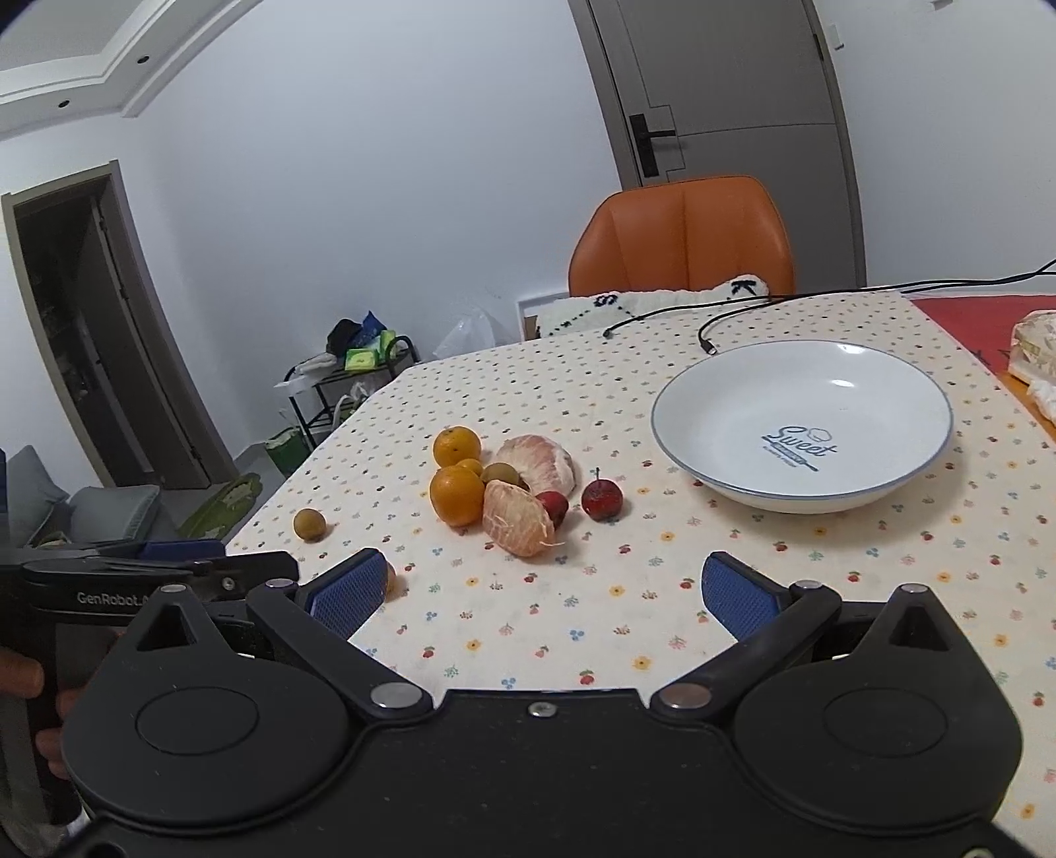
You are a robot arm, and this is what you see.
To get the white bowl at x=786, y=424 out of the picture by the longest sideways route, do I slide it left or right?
Left.
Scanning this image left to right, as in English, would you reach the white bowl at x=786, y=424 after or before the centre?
After.
